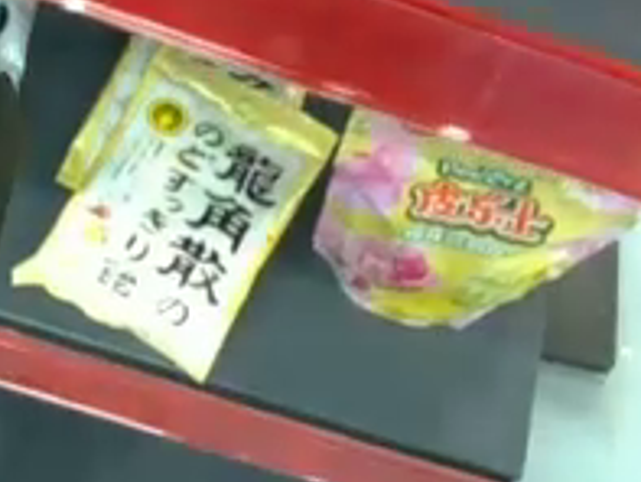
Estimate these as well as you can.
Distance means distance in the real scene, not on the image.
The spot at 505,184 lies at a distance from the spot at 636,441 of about 80.5cm.
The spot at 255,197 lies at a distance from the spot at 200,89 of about 8.3cm.
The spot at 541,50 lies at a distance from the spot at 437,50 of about 2.9cm.
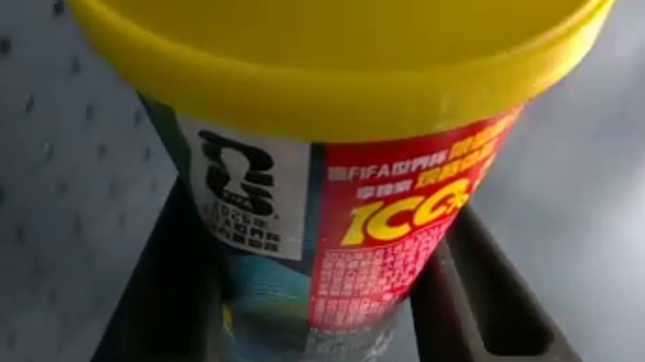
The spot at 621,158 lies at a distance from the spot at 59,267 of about 32.9cm.
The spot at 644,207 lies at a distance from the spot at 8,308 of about 34.1cm.
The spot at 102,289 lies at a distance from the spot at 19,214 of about 8.0cm.
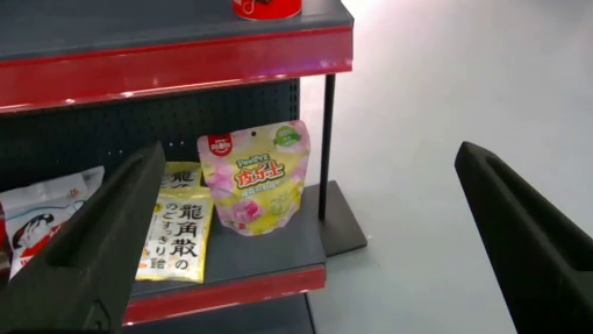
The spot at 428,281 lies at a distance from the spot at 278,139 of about 86.8cm.
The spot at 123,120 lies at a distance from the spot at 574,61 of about 241.6cm.
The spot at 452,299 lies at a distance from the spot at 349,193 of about 50.1cm.
